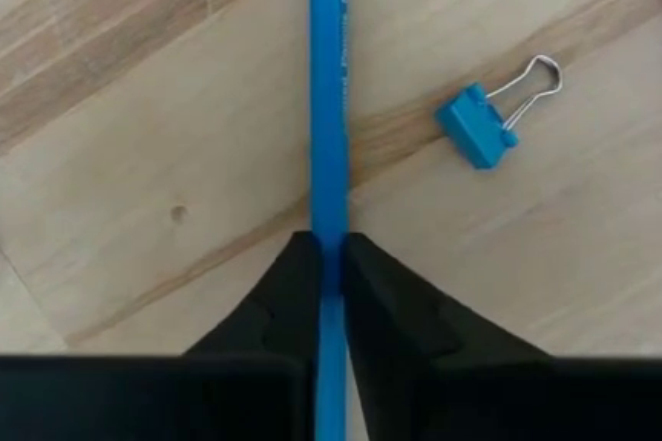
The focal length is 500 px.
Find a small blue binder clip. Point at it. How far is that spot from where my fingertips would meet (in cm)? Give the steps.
Where the fingertips would meet: pixel (327, 252), depth ≈ 10.9 cm
Small blue binder clip: pixel (481, 133), depth ≈ 9.7 cm
Ahead = object depth − fingertip depth = 9.7 − 10.9 = -1.2 cm
Right of the fingertips ≈ 2.9 cm
Down from the fingertips ≈ -2.5 cm
Distance = √(ahead² + right² + down²) = √((-1.2)² + 2.9² + (-2.5)²) = 4.0 cm
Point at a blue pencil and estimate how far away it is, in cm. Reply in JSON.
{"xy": [334, 13], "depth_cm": 9.6}
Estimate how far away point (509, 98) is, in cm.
10.0
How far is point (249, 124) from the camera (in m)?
0.10
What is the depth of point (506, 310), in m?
0.11
